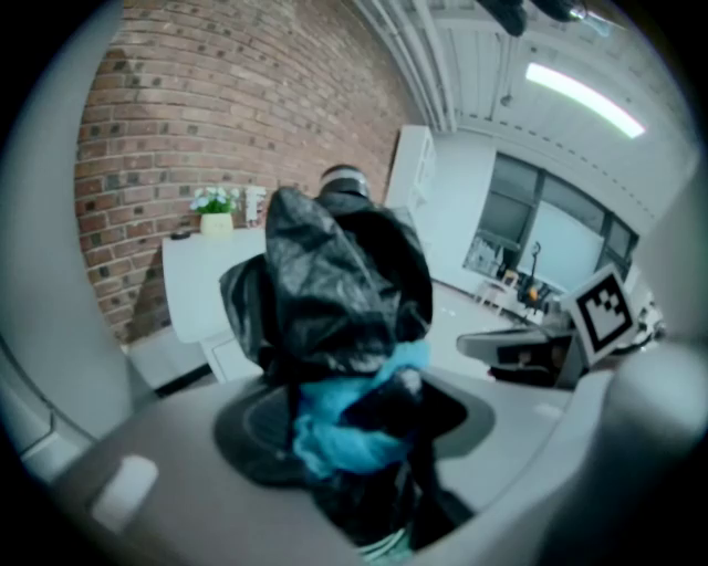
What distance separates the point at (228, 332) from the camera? Somewhere near 9.5 inches.
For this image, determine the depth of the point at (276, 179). The point at (276, 179) sits about 27.5 inches away.
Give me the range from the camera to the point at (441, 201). The camera is 89.8 inches from the point at (441, 201).
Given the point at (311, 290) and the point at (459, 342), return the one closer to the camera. The closer one is the point at (311, 290).
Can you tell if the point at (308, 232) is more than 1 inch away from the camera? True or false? True.
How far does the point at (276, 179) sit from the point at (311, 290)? Around 35.3 inches, point to point.
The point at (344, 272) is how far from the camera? Approximately 2.9 inches.
